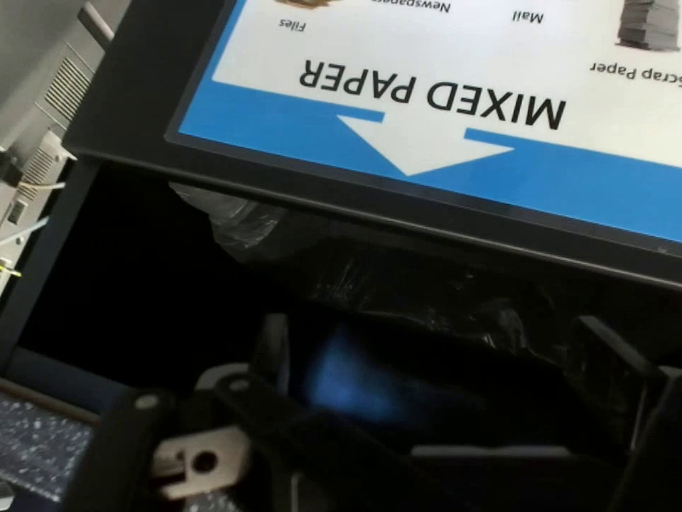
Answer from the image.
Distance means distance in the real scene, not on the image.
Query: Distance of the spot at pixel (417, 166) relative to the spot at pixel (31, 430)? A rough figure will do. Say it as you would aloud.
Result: twenty-three centimetres
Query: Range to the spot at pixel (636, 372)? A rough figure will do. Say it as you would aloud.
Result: thirteen centimetres
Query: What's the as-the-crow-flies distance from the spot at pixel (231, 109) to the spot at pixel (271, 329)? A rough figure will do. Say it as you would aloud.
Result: twenty centimetres
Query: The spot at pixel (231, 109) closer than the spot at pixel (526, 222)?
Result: nope
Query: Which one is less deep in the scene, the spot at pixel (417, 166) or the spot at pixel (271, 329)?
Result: the spot at pixel (271, 329)
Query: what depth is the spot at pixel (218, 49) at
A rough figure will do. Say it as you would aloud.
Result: thirty-two centimetres
